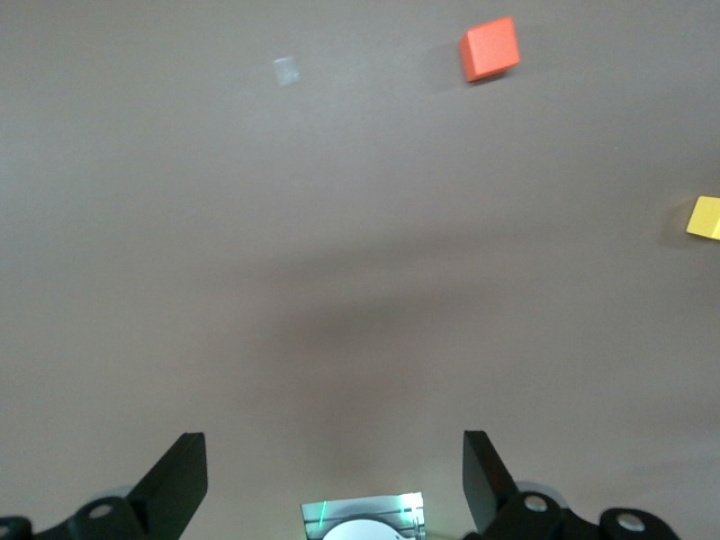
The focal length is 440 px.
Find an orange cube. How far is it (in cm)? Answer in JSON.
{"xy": [489, 51], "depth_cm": 47.6}
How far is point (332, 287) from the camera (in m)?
0.589
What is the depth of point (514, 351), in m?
0.612
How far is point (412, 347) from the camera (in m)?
0.610
